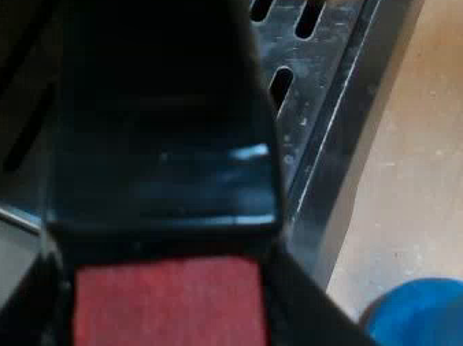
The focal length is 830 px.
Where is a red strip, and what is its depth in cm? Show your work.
Position in the image: (170, 331)
Opposite edges: (75, 343), (266, 336)
Size in pixels = sqrt((266 - 75)^2 + (343 - 336)^2) = 191 px
Actual size ≈ 2.0 cm
Distance = focal length * actual size / size in pixels = 830 * 2.0 / 191 = 8.7 cm
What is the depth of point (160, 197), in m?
0.086
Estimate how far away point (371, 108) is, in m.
0.264
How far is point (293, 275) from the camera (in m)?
0.099
